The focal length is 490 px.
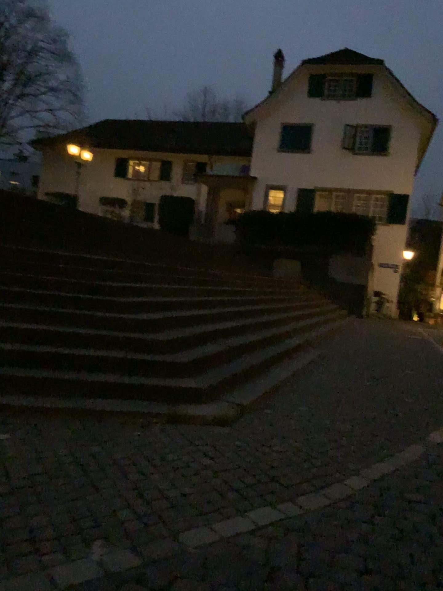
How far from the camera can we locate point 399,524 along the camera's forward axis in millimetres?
2760

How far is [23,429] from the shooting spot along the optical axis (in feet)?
11.5

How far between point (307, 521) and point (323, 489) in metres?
0.47

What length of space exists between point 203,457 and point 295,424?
3.91ft

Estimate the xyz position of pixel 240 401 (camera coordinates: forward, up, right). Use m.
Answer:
(4.52, -1.03, 0.18)

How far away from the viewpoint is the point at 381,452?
3.89m

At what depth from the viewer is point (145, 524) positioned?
251cm

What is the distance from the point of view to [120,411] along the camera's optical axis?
3994 mm

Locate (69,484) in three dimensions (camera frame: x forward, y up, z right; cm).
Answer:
(280, -111, -86)

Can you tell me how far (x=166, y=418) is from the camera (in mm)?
4004

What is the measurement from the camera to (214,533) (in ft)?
8.20

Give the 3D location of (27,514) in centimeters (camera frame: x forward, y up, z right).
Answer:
(245, -113, -96)

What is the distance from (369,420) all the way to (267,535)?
94.9 inches

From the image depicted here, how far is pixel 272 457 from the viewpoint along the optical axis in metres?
3.55

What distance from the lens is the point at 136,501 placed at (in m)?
2.71
